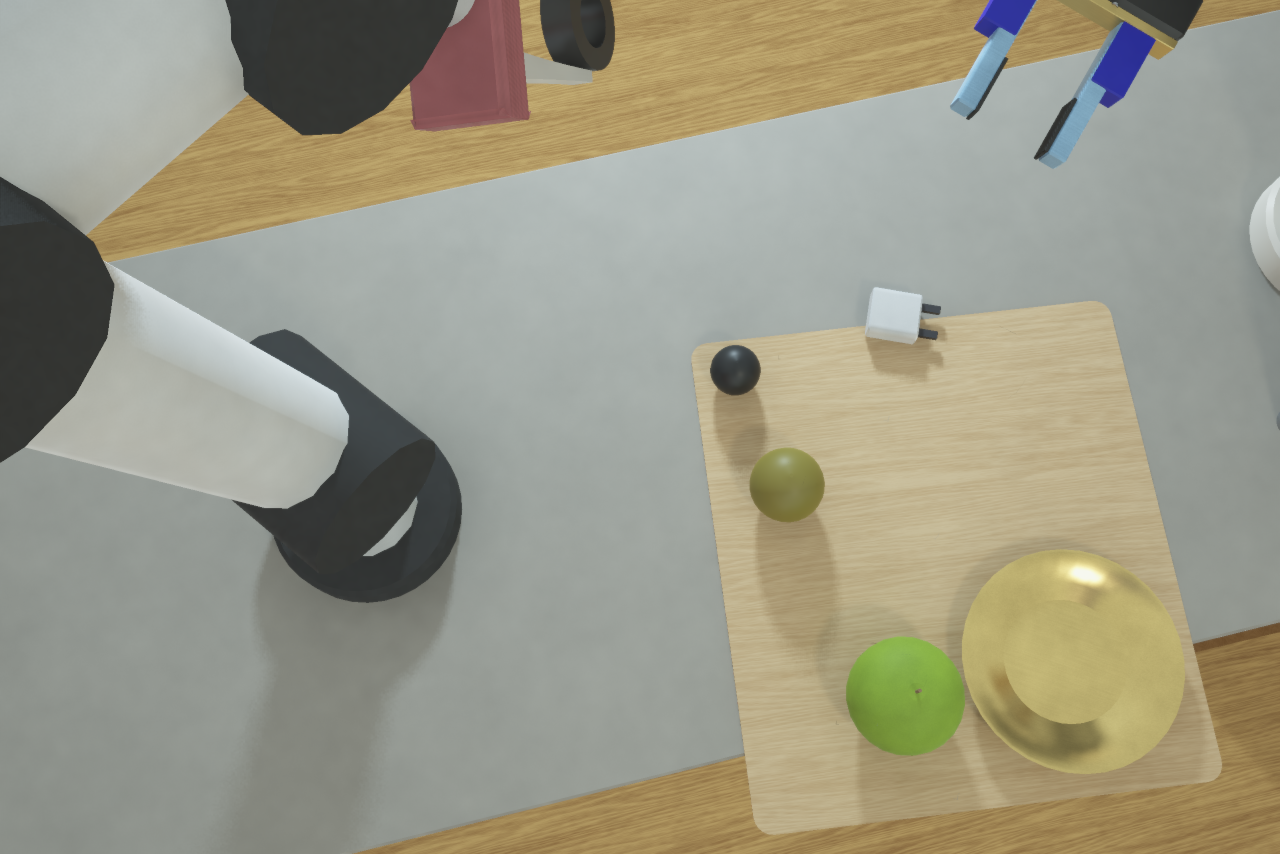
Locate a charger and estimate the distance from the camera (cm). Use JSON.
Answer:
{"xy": [898, 316], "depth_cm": 94.7}

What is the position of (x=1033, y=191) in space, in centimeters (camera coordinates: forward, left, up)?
(100.2, -33.3, 19.9)

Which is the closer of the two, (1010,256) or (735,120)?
(1010,256)

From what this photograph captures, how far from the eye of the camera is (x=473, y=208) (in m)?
1.00

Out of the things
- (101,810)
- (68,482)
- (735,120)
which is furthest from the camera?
(735,120)

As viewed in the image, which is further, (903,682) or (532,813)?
(532,813)

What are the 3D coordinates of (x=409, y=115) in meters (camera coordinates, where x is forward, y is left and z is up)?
(2.061, 0.401, 0.541)

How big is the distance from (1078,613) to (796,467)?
243 mm

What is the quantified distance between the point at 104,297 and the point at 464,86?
231mm

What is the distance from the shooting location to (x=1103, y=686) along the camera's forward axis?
878 millimetres

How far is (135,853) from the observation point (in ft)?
2.80

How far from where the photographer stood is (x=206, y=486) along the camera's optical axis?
1.959 feet

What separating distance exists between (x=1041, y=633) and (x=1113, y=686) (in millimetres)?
63

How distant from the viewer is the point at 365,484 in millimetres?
699

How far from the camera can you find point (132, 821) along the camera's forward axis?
86.0 cm

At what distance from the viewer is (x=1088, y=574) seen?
0.89 meters

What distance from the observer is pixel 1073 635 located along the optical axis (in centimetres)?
88.9

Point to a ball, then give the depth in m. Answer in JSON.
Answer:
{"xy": [735, 370], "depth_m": 0.914}

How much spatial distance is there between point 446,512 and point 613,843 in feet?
3.25
